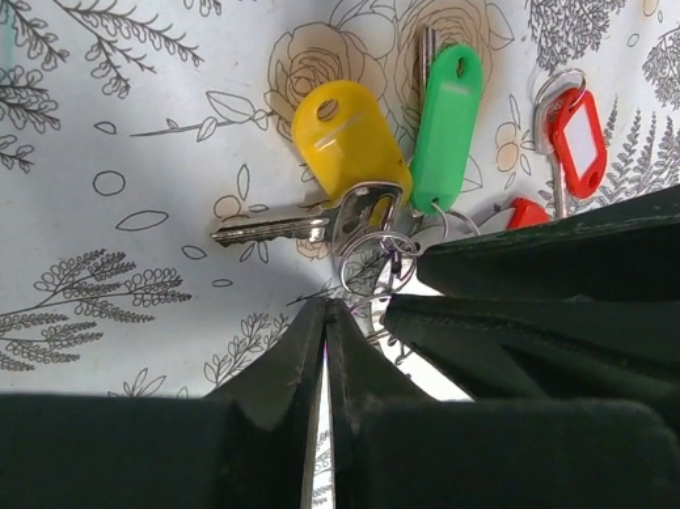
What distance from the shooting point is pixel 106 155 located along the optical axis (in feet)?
0.34

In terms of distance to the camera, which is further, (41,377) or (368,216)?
(368,216)

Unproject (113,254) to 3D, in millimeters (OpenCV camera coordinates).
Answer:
(-51, 0, 113)

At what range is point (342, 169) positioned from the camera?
0.13 metres

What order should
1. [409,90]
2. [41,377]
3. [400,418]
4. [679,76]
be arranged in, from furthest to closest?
[679,76] > [409,90] > [41,377] > [400,418]

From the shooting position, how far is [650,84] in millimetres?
202

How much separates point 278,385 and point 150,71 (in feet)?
0.23

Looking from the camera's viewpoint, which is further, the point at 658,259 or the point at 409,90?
the point at 409,90

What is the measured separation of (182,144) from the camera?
11.3 cm

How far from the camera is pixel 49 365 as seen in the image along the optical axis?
11.5 cm

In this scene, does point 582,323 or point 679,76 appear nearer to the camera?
point 582,323

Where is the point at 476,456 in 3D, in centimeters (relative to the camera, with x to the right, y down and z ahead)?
(0.9, 1.3, 3.3)

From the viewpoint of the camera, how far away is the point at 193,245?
123 mm

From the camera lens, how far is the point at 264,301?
0.14 meters

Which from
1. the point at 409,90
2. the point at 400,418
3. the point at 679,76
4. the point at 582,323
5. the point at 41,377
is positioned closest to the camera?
the point at 400,418

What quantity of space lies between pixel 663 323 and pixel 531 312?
0.02m

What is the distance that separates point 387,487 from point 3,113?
0.10m

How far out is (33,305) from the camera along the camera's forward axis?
0.11 meters

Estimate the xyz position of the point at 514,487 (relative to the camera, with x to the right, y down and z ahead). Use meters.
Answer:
(0.011, 0.015, 0.032)

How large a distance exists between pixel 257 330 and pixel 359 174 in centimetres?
5.2

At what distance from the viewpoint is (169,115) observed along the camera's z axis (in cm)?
10.9

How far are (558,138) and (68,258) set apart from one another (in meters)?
0.15

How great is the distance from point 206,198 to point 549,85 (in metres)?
0.12
